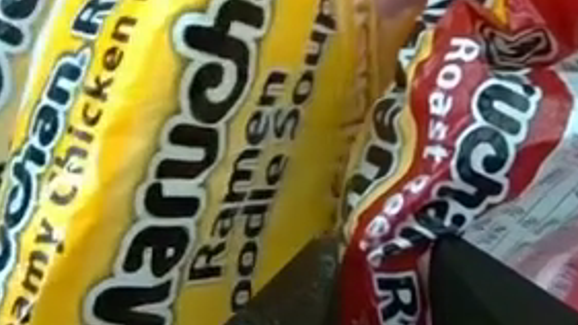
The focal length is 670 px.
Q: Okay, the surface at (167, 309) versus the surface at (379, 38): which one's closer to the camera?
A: surface at (167, 309)
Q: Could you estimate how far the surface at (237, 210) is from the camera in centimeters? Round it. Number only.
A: 11
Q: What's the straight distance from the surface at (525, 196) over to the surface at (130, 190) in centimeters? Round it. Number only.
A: 6
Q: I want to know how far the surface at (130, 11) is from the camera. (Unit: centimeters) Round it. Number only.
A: 9
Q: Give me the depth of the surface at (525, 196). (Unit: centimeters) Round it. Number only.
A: 10
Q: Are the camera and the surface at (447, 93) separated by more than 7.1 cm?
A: Yep.
